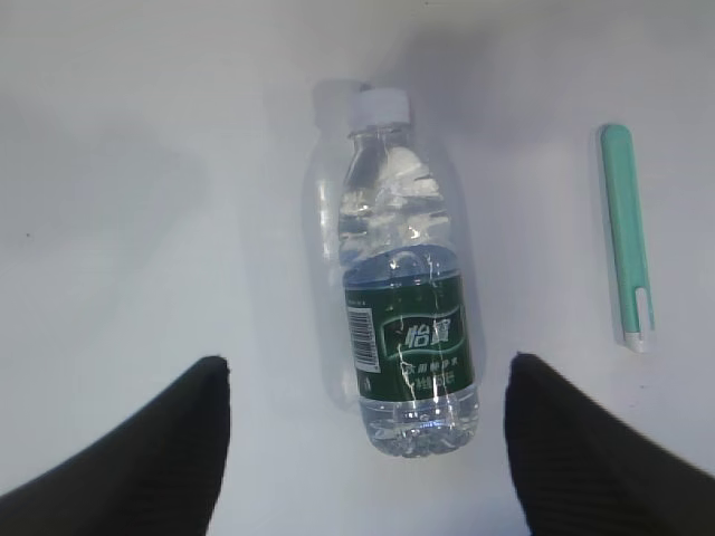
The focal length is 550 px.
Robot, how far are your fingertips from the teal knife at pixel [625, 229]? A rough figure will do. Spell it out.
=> Twenty-four centimetres
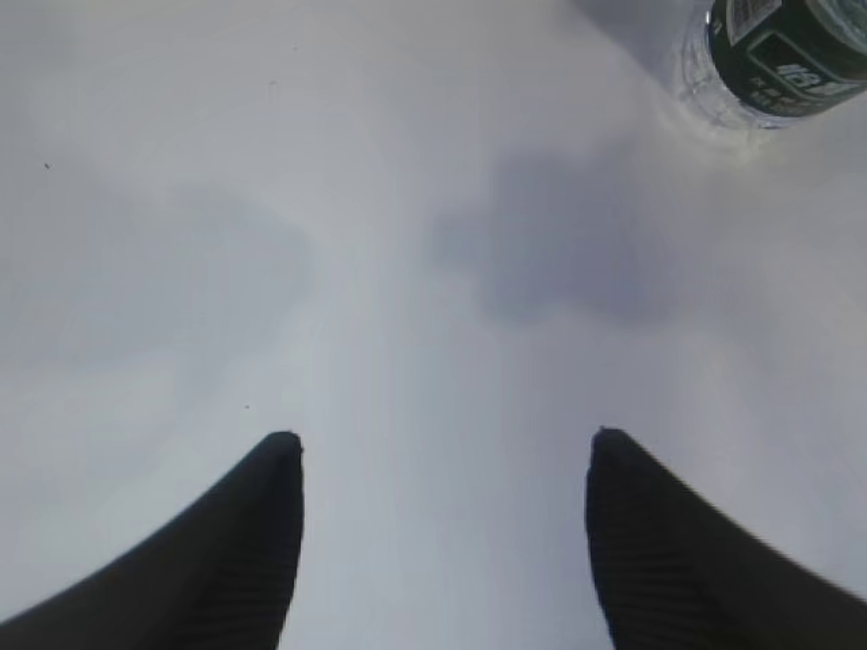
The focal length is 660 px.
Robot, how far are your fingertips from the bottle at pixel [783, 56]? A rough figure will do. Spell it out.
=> Seventeen centimetres
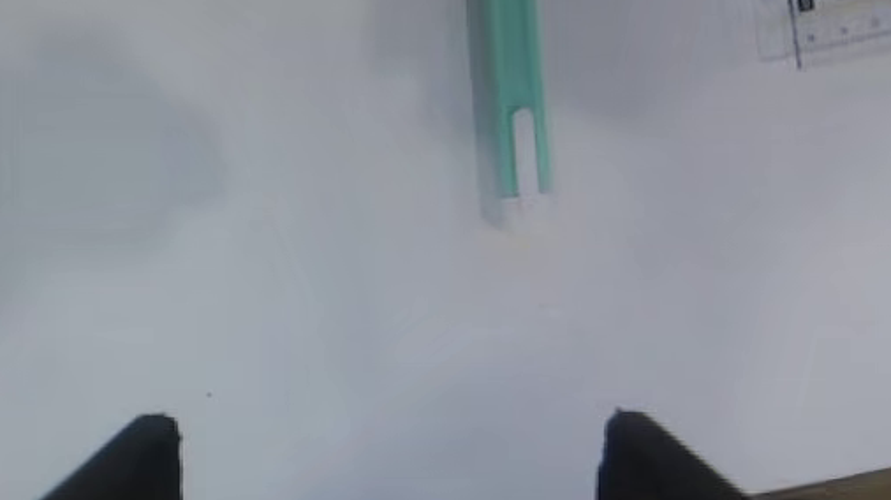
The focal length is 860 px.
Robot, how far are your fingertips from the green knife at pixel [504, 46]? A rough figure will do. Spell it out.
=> Sixteen centimetres
